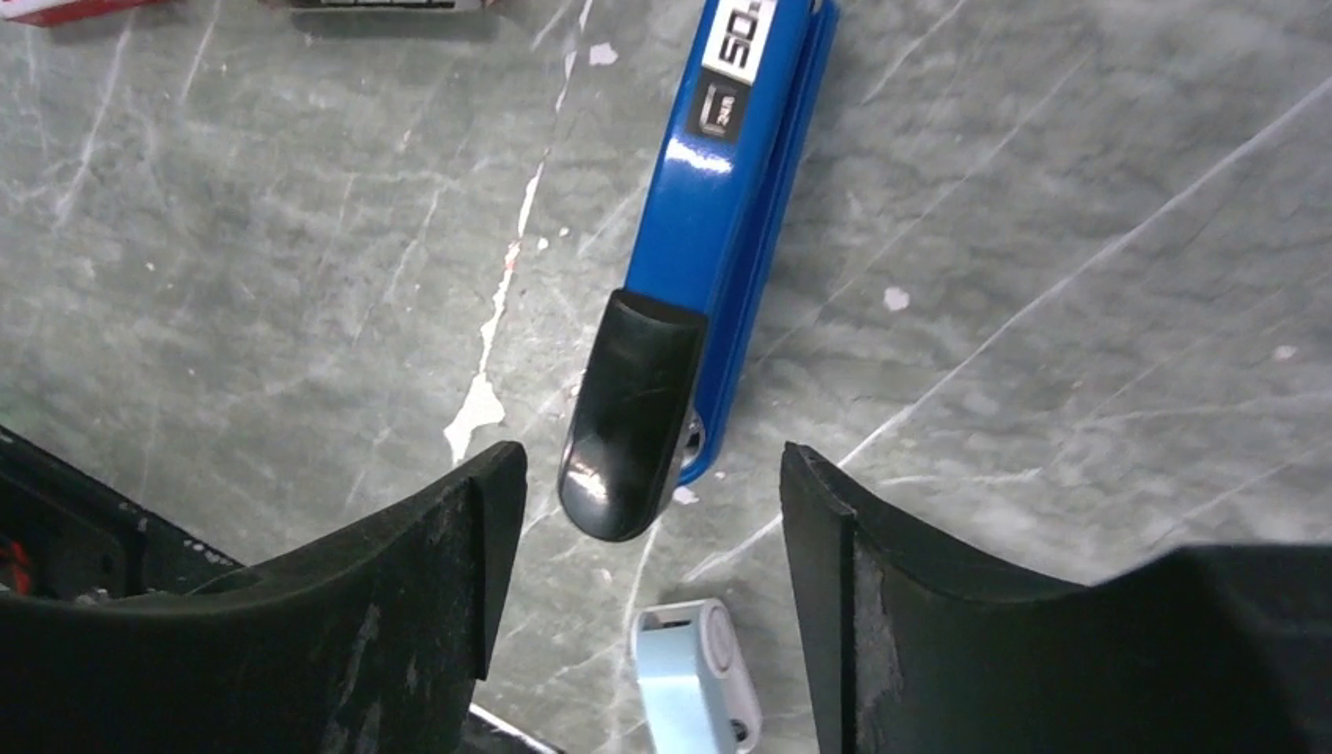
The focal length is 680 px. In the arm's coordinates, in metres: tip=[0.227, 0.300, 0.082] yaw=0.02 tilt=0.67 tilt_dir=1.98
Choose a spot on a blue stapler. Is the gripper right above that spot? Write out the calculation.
Blue stapler: pixel (677, 321)
Going straight down, the gripper lands at: (676, 433)
Offset right in the picture ~ 0.000 m
Offset up in the picture ~ 0.028 m
Picture right, in the arm's axes = (cos(yaw), sin(yaw)) = (cos(0.02), sin(0.02)) = (1.000, 0.020)
Picture up, in the arm's axes = (-sin(yaw), cos(yaw)) = (-0.020, 1.000)
Move = offset right * picture right + offset up * picture up = 0.000 * (1.000, 0.020) + 0.028 * (-0.020, 1.000) = (-0.001, 0.028) m
Target = tip + move = (0.227, 0.300) + (-0.001, 0.028) = (0.226, 0.328) m
Length of the move = sqrt((-0.001)**2 + 0.028**2) = 0.028 m
Lined up (within 0.02 m)? 0.028 >= 0.02, so no
